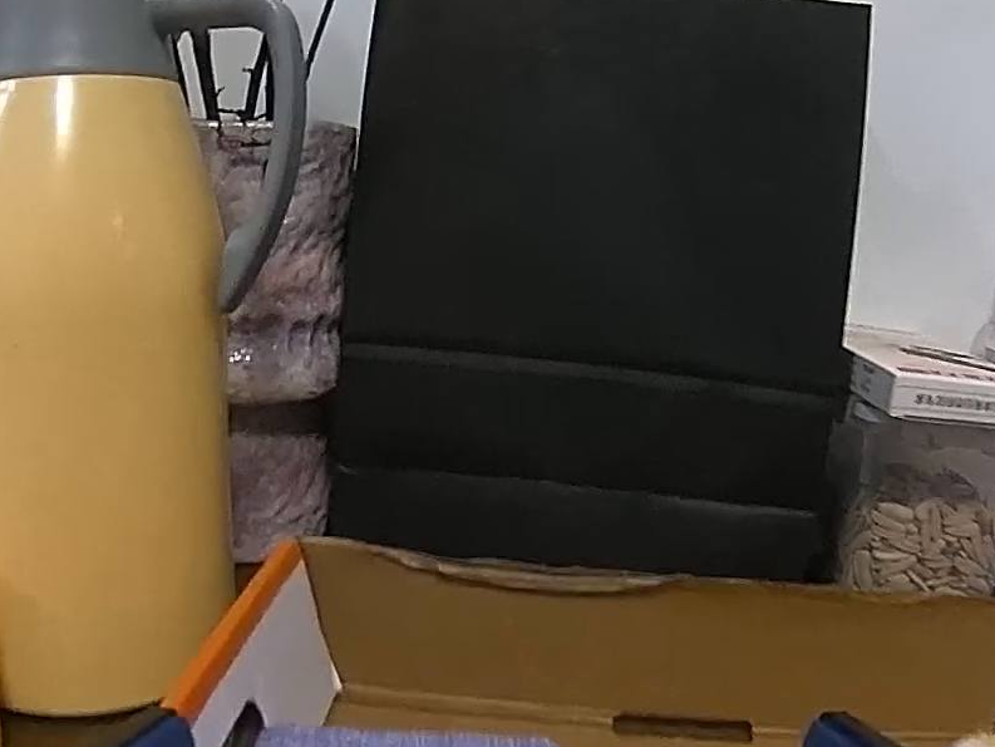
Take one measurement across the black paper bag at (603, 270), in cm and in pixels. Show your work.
Real size: about 25.4 cm
Edge pixels: (344, 251), (848, 288)
Size in the image = sqrt((848 - 344)^2 + (288 - 251)^2) = 505 px
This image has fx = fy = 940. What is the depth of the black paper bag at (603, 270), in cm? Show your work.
Distance = focal length * real size / size in the image = 940 * 25.4 / 505 = 47.3 cm
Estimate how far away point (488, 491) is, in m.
0.485
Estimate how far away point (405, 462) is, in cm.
48.6
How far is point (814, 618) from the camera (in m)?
0.357
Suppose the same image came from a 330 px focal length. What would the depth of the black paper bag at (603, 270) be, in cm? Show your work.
Distance = focal length * real size / size in the image = 330 * 25.4 / 505 = 16.6 cm
